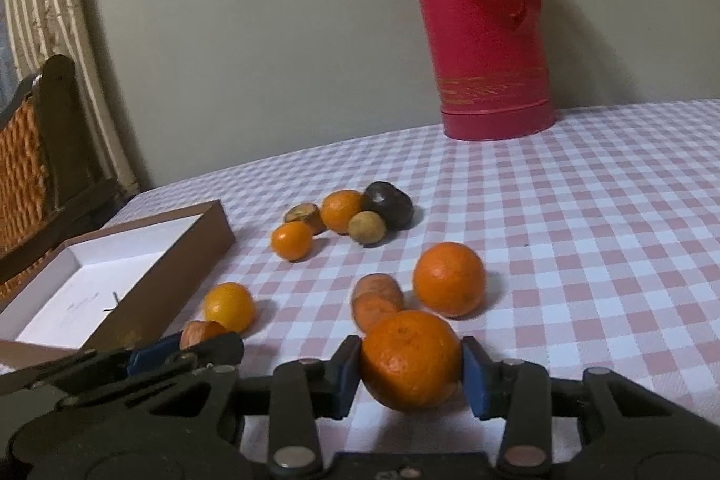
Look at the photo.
Width of the dark fruit near (381, 197) please. Tell me briefly. Answer: Somewhere near 2.5 cm.
Which is farther out, the round orange near (410, 361) or the dark fruit near (381, 197)? Tell me briefly. Answer: Looks like the dark fruit.
Need to know how long the dark fruit near (381, 197) is before moving on. Tell me briefly. Answer: It's about 4.2 cm long.
Which of these two is further from the camera: the bright orange near (229, 304), the box near (112, 288)? Tell me briefly. Answer: Farther: the box
